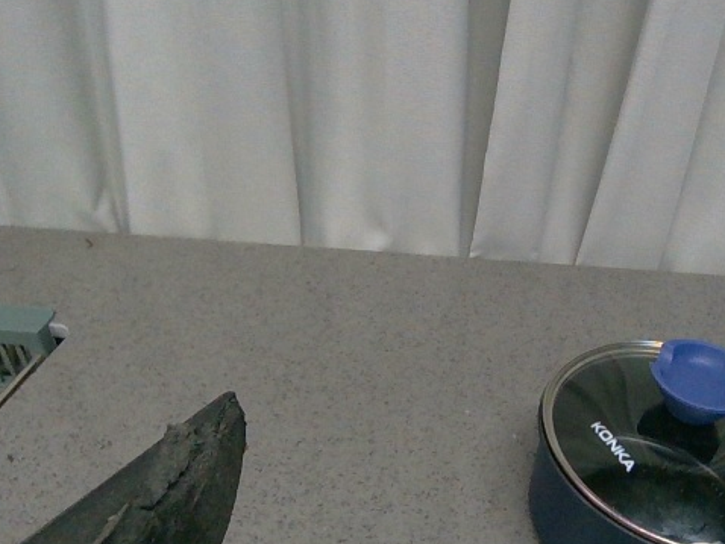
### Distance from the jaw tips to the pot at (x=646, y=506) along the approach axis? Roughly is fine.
0.15 m

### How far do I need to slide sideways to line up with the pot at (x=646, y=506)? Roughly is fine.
Right: 0.10 m

